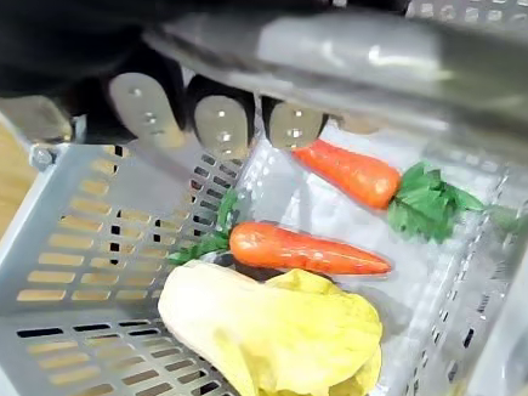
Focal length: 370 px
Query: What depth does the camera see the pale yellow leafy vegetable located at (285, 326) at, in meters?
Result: 0.268 m
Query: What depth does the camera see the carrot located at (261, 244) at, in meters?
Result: 0.327 m
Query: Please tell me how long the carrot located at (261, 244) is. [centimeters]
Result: 12.6 cm
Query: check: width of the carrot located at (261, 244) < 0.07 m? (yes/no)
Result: yes
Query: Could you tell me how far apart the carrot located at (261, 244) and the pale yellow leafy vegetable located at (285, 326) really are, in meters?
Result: 0.076 m
